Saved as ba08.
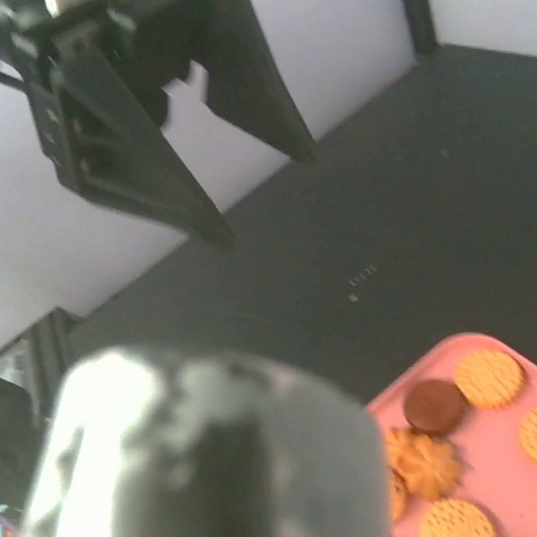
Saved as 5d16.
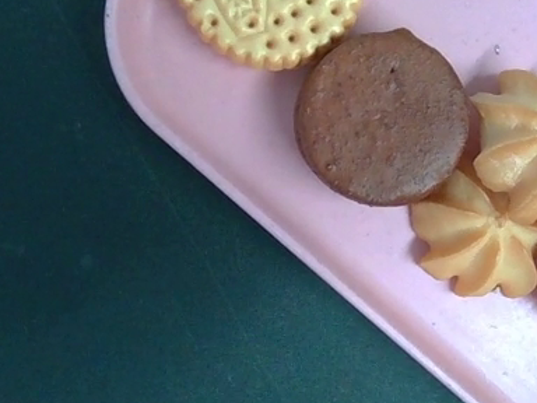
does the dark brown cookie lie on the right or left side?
right
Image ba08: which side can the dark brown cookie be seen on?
right
